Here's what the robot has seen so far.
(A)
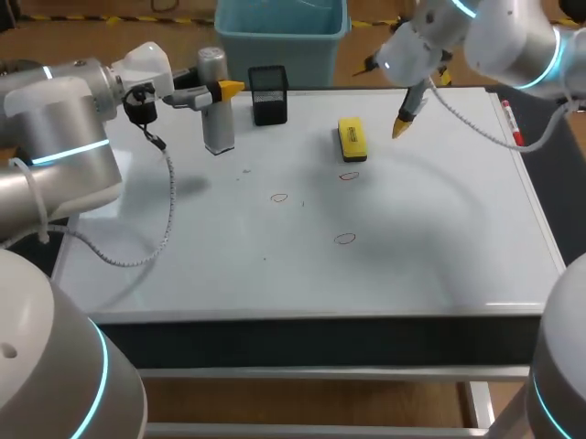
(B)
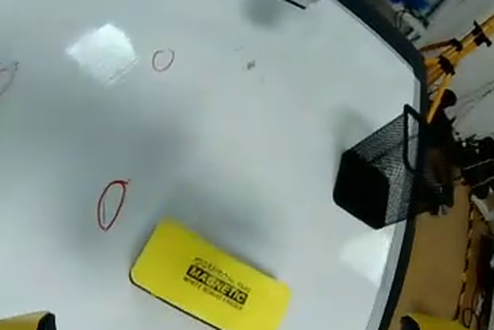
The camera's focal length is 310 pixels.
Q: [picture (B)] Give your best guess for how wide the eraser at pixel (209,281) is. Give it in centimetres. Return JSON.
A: {"answer_cm": 5.0}
